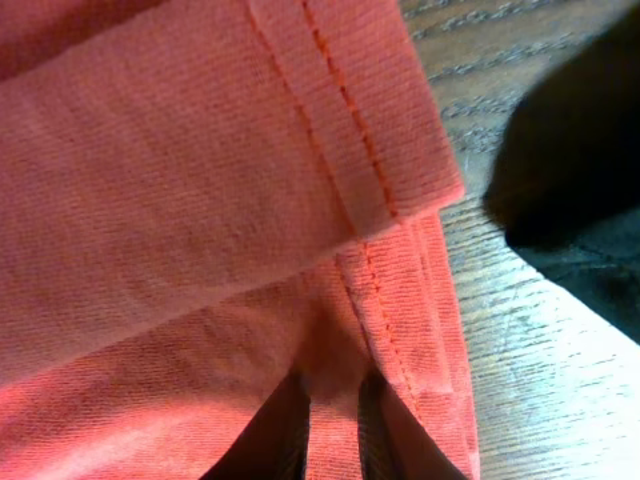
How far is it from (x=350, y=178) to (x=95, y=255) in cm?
4.8

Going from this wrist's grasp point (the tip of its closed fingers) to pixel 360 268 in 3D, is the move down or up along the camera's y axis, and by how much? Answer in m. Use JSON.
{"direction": "up", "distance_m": 0.029}

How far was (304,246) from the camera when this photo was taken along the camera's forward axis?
77mm

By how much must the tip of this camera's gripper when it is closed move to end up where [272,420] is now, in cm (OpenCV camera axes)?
(-1.0, -0.5, -2.5)

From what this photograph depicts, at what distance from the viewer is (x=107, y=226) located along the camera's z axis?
0.250 feet

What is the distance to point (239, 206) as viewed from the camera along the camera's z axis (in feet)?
0.244

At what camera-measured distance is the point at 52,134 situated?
70 millimetres

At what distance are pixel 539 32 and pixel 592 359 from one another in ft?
0.222

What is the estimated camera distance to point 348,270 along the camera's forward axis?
0.081 m

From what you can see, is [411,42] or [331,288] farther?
[331,288]

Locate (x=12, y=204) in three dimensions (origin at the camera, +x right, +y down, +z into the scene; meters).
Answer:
(-0.053, -0.006, 0.075)

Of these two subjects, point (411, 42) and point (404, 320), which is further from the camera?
point (404, 320)

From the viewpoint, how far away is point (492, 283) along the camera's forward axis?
0.083m

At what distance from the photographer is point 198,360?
9.4 centimetres

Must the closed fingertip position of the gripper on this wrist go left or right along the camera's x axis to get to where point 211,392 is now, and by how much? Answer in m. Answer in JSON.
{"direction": "left", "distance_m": 0.027}

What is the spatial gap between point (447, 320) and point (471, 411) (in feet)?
0.087

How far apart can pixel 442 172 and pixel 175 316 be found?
0.188 ft

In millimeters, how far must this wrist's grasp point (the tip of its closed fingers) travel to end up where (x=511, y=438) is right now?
46

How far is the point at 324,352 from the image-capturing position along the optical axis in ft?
0.298

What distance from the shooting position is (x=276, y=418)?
0.071 m

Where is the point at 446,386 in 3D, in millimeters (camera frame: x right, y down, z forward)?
(27, 32, 92)

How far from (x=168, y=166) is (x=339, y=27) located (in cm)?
3.5

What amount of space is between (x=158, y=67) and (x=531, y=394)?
0.099 m

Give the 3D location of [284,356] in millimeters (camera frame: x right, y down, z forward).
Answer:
(-7, 25, 93)
